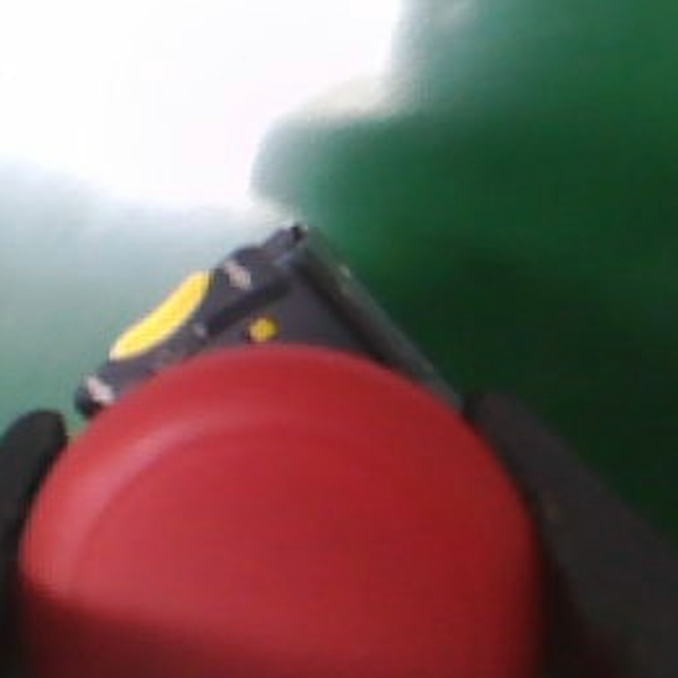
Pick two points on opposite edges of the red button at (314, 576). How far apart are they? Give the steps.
True size ≈ 3.5 cm
Endpoints: (19, 576), (541, 576)
Size in pixels = 541 − 19 = 522 px
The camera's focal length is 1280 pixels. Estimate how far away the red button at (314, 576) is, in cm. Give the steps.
Depth = focal length × true size / size in pixels = 1280 × 3.5 / 522 = 8.6 cm
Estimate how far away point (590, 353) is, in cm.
20.5
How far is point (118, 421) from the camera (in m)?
0.09
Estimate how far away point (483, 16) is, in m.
0.20
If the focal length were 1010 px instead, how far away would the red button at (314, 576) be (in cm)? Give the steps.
Depth = focal length × true size / size in pixels = 1010 × 3.5 / 522 = 6.8 cm
